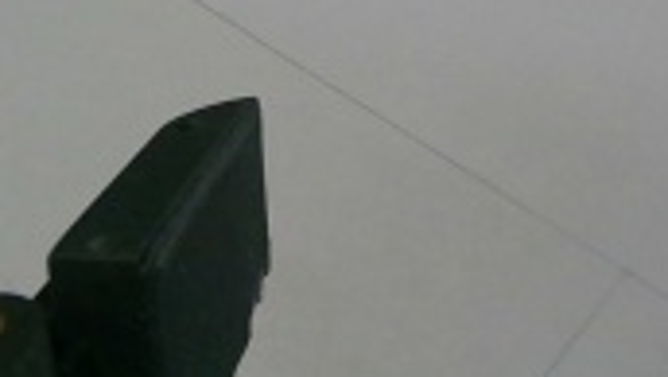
### Distance of the spot at 518,68 from camera < 46 centimeters?
yes

### Distance of the spot at 95,359 from camera < 10 centimeters?
yes

### Distance of the spot at 619,87 from camera < 8.9 centimeters?
no

### Distance of the spot at 398,52 from camera < 30 centimeters?
yes

### Distance of the spot at 592,359 from camera < 30 centimeters?
yes

### Distance of the spot at 29,79 from camera < 20 centimeters?
no

### What's the camera depth reading for the spot at 401,145 (cm)?
about 21.9 centimeters

### The spot at 619,87 from the spot at 401,145, distance (cm)?
about 6.2 centimeters

